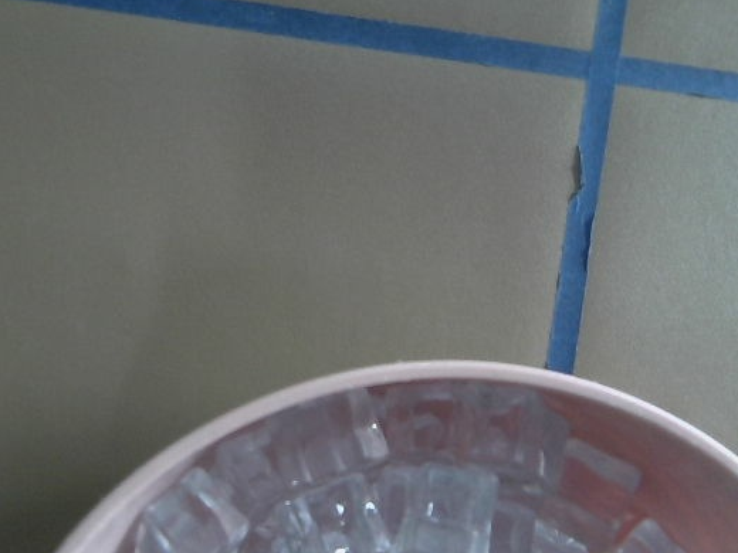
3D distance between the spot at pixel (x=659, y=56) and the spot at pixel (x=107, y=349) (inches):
8.7
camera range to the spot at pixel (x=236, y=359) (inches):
9.1
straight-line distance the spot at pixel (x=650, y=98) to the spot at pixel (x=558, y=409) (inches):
5.1
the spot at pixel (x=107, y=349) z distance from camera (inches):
8.9
